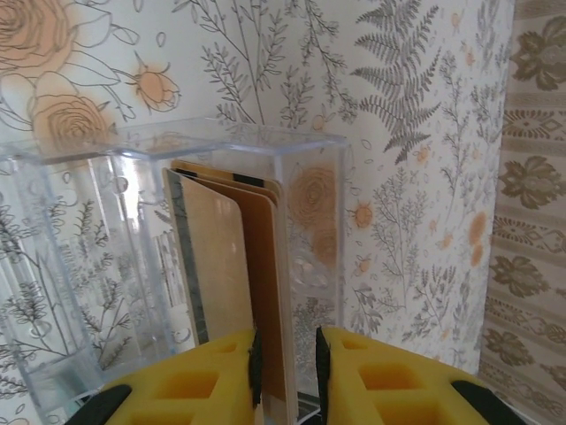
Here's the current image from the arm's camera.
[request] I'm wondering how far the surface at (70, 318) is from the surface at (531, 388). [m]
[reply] 0.648 m or so.
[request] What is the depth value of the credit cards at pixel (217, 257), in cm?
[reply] About 10.5 cm from the camera.
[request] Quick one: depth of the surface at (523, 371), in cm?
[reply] Depth: 52.8 cm.
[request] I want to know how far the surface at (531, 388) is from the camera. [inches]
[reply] The surface at (531, 388) sits about 20.8 in away.
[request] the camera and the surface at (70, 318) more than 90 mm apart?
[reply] yep
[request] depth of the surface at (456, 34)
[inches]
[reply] I'd estimate 11.0 in.
